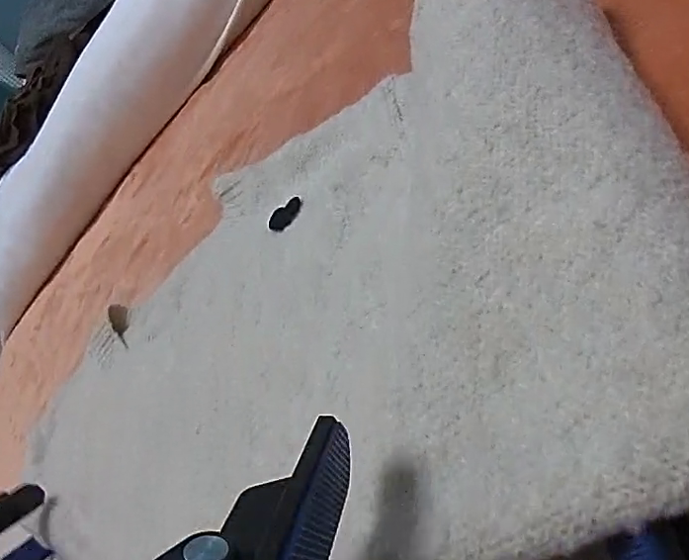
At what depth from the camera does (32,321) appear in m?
0.814

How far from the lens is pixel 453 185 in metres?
0.154

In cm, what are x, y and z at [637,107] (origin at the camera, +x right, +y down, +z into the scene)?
(7.0, -4.3, 13.2)

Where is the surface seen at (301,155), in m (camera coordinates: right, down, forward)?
(-0.022, -0.060, 0.292)

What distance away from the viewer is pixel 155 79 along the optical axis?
2.322ft

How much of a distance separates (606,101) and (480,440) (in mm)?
87

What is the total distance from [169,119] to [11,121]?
425 millimetres

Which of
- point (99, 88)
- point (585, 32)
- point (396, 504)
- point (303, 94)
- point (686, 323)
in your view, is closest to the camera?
point (686, 323)

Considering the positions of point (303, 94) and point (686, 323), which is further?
point (303, 94)

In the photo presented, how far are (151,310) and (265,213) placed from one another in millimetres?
118

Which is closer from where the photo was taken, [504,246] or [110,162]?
[504,246]

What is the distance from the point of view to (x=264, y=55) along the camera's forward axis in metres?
0.539

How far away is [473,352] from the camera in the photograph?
12.9 cm

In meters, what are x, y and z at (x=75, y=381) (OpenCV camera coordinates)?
(-0.204, 0.073, 0.423)

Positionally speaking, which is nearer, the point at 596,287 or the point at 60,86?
the point at 596,287

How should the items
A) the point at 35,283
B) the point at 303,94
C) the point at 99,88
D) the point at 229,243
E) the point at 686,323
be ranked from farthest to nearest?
the point at 35,283 → the point at 99,88 → the point at 303,94 → the point at 229,243 → the point at 686,323

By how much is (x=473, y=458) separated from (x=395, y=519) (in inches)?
1.05

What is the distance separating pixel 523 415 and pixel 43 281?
90.3cm

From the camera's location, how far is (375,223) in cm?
21.4

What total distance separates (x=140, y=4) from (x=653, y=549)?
2.587 feet

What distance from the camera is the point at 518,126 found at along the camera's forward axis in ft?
0.476

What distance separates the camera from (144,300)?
0.389 m

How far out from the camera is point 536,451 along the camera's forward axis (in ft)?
0.339
